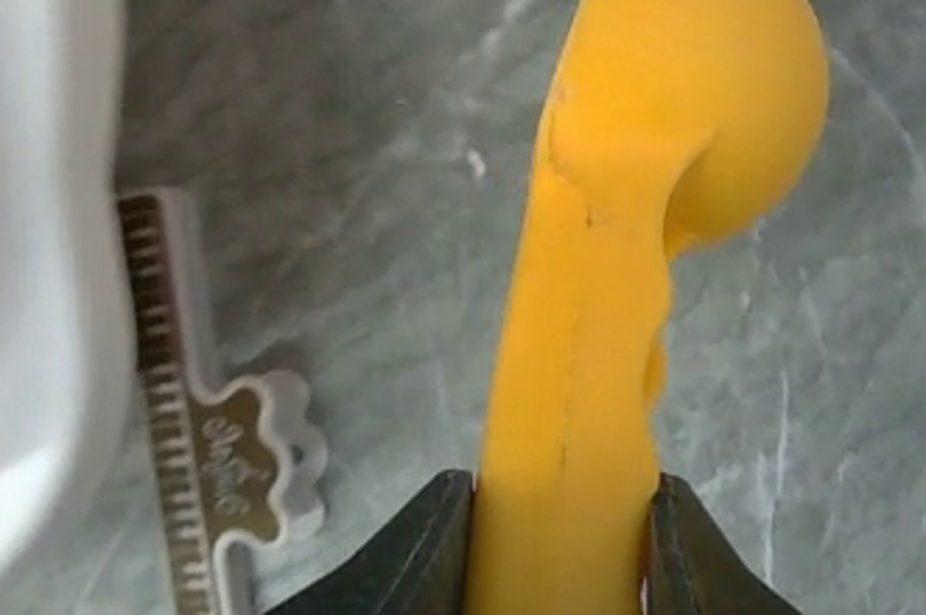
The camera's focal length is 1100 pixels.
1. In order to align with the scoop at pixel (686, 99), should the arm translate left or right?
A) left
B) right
B
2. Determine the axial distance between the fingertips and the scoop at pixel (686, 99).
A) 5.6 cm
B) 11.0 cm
A
